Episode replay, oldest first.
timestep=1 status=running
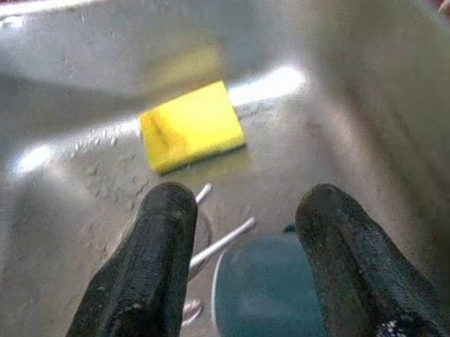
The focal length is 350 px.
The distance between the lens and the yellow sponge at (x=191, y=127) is 31 cm.
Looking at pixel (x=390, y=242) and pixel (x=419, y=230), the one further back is pixel (x=419, y=230).
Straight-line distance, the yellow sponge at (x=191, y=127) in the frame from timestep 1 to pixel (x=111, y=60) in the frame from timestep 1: 9 cm.
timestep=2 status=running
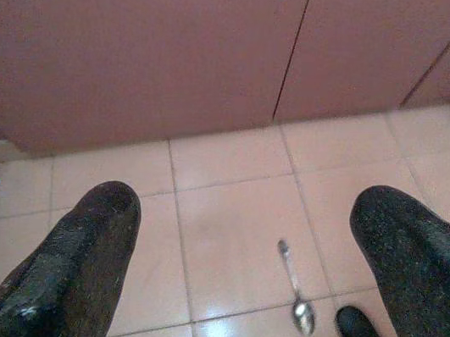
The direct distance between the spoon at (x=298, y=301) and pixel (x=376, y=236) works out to 68 cm.
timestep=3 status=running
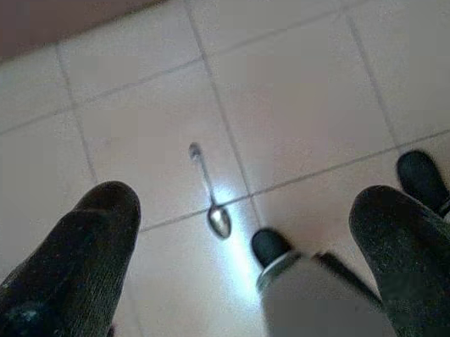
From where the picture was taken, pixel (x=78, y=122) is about 70 cm away.
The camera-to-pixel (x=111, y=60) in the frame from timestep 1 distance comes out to 28 cm.
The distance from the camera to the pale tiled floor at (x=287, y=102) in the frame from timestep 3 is 66 cm.
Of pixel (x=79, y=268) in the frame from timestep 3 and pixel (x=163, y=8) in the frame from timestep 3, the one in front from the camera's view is pixel (x=79, y=268) in the frame from timestep 3.
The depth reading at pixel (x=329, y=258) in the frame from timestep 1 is 8 cm.
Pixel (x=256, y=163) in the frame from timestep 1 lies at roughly 30 cm from the camera.
